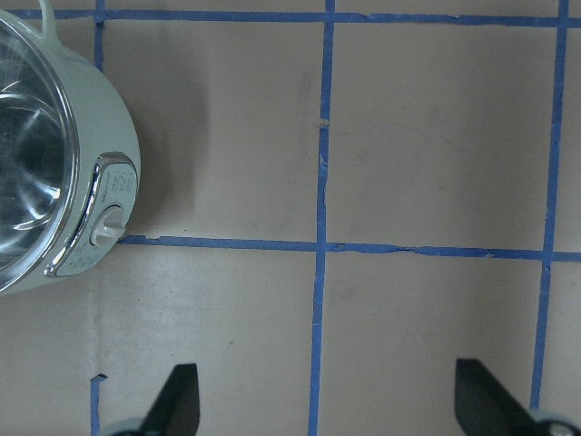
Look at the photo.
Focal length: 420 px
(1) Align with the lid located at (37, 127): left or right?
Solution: Left, no doubt.
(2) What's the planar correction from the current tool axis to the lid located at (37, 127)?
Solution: The gripper should go 26.1 centimeters left and 12.3 centimeters up.
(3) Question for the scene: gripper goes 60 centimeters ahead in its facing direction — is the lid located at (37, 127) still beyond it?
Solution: No.
